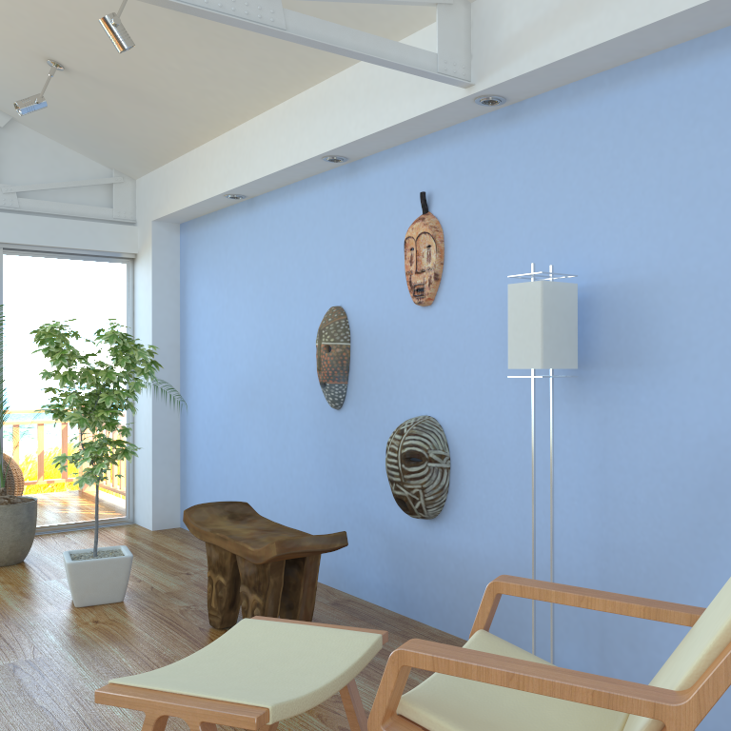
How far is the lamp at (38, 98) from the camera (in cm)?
475.1
